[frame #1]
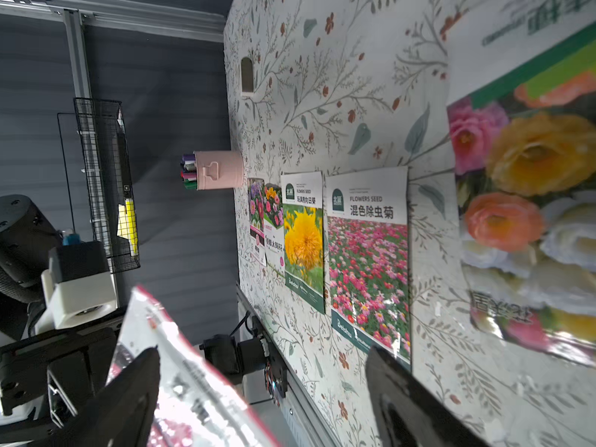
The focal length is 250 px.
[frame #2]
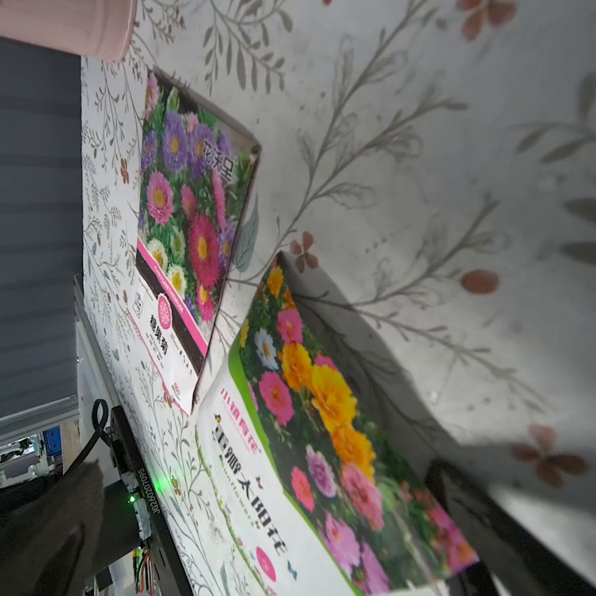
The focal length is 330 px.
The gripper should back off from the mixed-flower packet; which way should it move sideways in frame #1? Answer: Left
